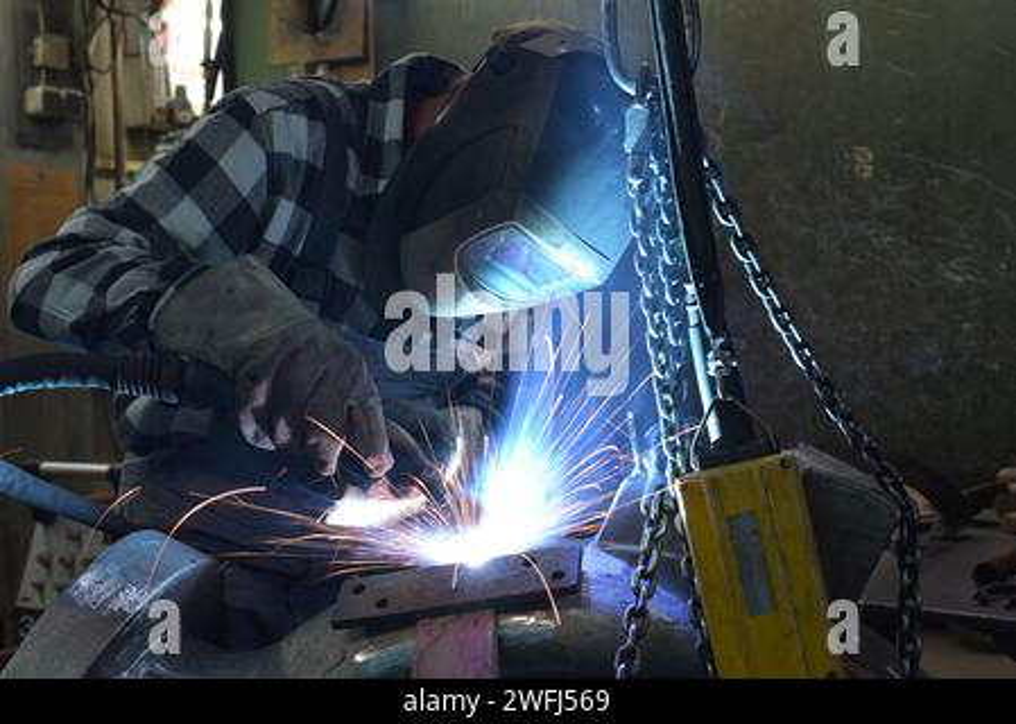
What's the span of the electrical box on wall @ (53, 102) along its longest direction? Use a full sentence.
The object referred to as the electrical box on wall @ (53, 102) is roughly 0.4 feet long.
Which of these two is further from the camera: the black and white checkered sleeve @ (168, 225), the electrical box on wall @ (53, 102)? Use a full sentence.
Between the black and white checkered sleeve @ (168, 225) and the electrical box on wall @ (53, 102), the greater distance from the camera belongs to the electrical box on wall.
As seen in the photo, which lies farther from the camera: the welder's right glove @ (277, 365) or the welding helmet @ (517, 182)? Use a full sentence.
Checking the welder's right glove @ (277, 365) against the welding helmet @ (517, 182), the farther from the camera turns out to be the welding helmet.
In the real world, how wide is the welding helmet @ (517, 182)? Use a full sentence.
Side to side, the width of the welding helmet @ (517, 182) is about 0.8 feet.
